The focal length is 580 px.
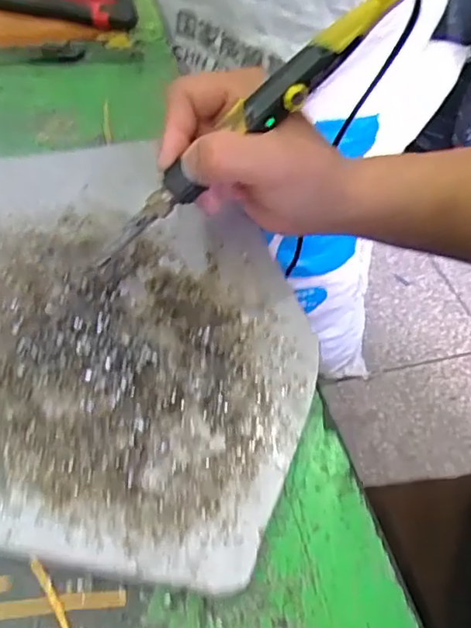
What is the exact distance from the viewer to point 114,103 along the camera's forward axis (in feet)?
1.438

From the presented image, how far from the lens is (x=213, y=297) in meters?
0.311

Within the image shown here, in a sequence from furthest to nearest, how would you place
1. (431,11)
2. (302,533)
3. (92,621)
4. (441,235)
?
(431,11), (441,235), (302,533), (92,621)

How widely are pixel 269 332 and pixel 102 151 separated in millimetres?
174

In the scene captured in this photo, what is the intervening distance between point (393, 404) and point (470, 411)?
15.4cm

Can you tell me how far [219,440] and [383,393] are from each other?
92.2 centimetres

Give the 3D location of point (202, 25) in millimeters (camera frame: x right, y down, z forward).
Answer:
(-36, -307, 606)

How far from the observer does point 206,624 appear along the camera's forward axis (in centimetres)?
22.3

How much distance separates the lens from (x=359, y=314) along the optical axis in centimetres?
105.0

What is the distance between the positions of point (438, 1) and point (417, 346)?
2.363ft

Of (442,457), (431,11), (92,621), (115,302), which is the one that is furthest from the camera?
(442,457)

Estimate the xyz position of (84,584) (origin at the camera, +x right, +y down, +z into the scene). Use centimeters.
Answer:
(-5.9, 10.5, 22.7)

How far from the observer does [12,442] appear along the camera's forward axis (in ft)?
0.816

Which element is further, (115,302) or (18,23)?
(18,23)

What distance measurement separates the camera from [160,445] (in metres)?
0.253

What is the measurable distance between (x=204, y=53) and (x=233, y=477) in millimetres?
518

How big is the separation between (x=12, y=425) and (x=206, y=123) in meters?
0.170

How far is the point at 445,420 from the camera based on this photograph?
3.629 feet

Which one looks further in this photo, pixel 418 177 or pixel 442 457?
pixel 442 457

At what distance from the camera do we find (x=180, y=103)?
272mm

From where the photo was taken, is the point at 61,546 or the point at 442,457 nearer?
the point at 61,546

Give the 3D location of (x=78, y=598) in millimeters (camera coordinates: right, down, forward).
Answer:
(-60, 109, 224)

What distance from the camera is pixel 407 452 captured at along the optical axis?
1052 millimetres
